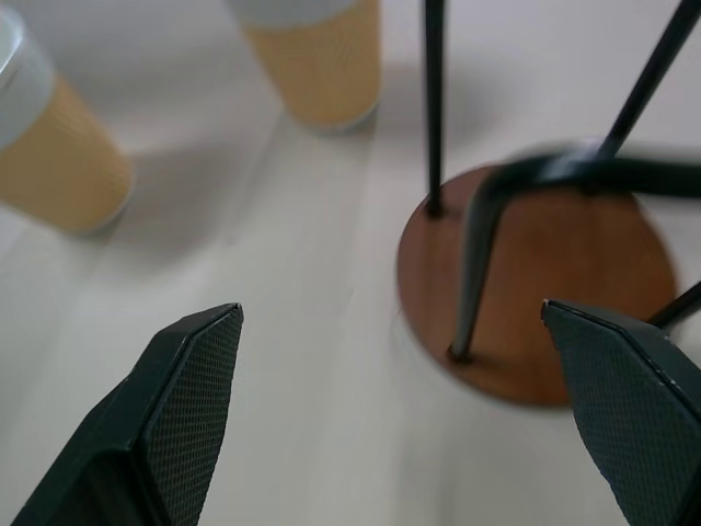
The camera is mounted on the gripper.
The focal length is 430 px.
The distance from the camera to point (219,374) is 3 in.
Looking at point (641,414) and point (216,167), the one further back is point (216,167).
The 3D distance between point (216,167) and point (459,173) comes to 5 in.
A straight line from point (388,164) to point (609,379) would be 6 in long.
